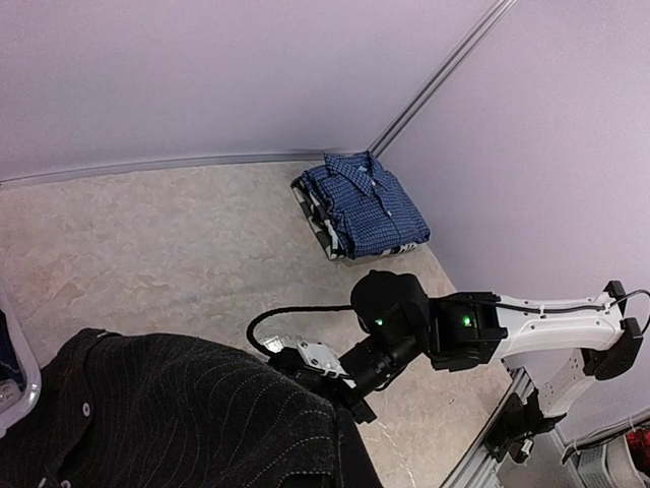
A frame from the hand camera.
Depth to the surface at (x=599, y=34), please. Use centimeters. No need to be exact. 53 centimeters
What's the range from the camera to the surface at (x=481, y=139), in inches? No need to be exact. 32 inches
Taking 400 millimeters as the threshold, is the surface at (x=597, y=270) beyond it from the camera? yes
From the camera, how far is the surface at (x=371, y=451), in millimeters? 473 millimeters
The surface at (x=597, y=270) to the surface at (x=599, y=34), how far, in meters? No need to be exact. 0.54 meters
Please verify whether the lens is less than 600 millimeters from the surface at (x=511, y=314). yes
